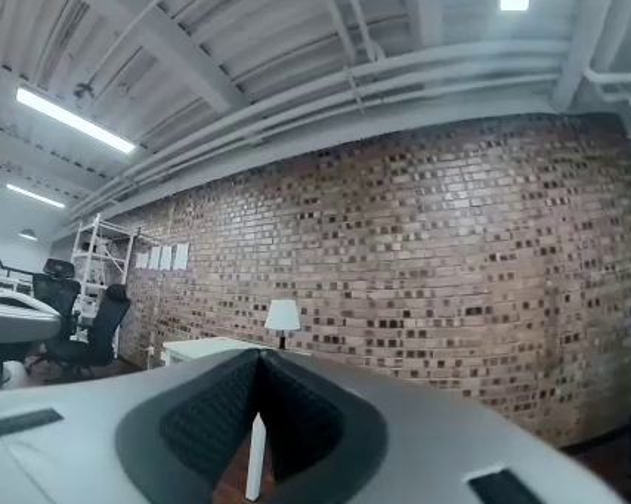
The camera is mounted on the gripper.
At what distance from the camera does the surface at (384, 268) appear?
Roughly 143 cm
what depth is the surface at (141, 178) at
Roughly 212 cm
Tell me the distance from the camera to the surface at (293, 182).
Roughly 177 cm
